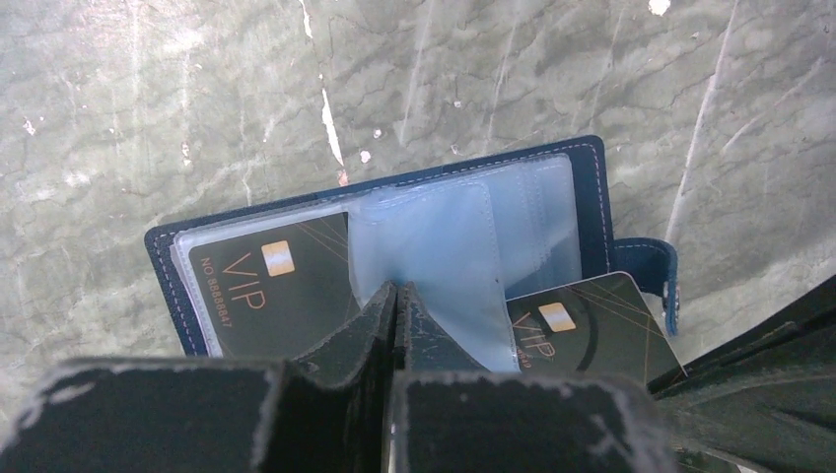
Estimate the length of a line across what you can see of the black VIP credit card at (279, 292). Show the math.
True size ≈ 4.8 cm
Endpoints: (207, 309), (348, 277)
Size in the image = sqrt((348 - 207)^2 + (309 - 277)^2) = 145 px
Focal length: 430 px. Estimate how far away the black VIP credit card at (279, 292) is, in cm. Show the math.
Distance = focal length * true size / size in the image = 430 * 4.8 / 145 = 14.2 cm
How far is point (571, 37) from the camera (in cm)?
14.2
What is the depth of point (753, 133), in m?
0.157
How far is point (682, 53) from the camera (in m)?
0.147
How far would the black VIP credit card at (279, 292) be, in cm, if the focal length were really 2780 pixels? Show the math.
Distance = focal length * true size / size in the image = 2780 * 4.8 / 145 = 92.0 cm
